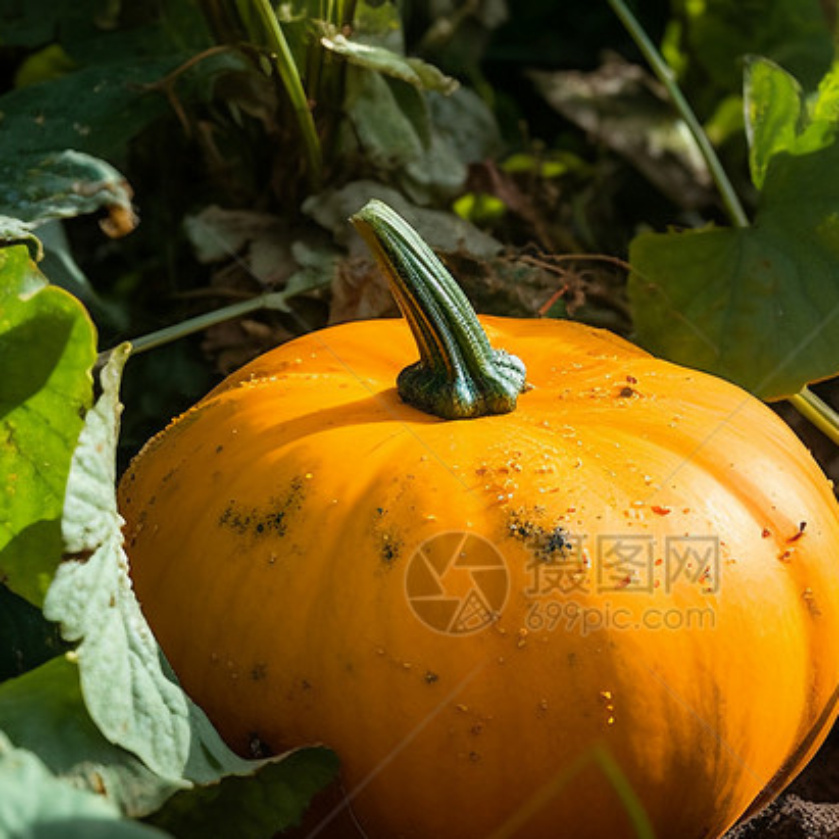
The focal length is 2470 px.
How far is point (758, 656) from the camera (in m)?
0.821
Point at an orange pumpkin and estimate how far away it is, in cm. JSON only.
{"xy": [495, 590], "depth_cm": 79.5}
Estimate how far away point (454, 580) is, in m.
0.794
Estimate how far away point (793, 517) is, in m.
0.850
